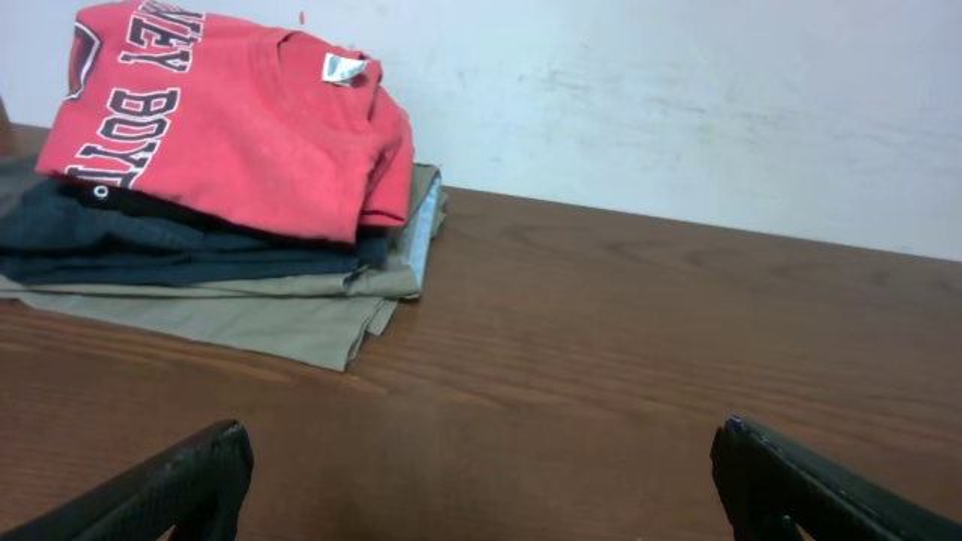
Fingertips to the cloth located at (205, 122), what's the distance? 0.332 m
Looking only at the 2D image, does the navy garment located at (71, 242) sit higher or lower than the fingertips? Higher
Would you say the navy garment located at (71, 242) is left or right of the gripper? Left
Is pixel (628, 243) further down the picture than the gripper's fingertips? No
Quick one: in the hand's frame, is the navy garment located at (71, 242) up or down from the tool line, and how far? 0.053 m down
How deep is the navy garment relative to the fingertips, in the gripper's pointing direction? 0.227 m
